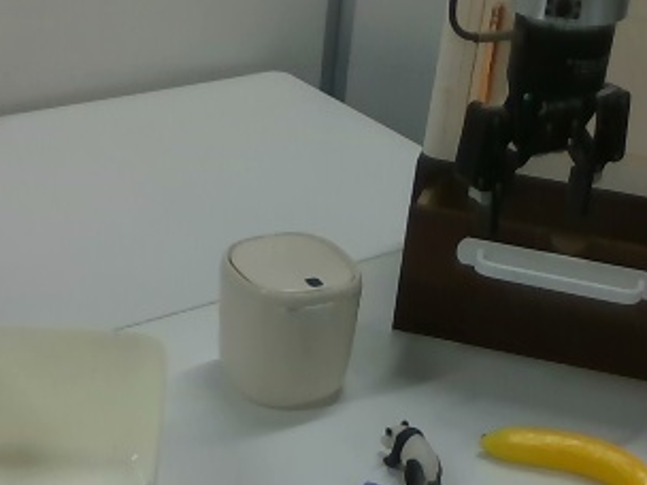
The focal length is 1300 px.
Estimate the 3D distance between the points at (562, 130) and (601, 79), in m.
0.053
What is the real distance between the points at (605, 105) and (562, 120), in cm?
4.8
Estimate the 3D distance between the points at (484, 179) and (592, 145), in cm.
10.0
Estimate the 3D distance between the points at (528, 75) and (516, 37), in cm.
3.1
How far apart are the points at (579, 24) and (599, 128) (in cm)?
12.7
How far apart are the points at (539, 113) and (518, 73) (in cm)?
3.7
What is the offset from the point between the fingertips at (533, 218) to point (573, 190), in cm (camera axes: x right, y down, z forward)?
3.6, -2.5, 1.4
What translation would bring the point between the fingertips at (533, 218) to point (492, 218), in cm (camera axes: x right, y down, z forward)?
-3.8, 0.5, -3.6
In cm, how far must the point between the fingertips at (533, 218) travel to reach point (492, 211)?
5.4
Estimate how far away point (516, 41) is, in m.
0.971
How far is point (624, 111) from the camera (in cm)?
103.2
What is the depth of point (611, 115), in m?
1.028
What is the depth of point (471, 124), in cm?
98.6
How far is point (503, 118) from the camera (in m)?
0.985
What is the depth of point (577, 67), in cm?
95.4
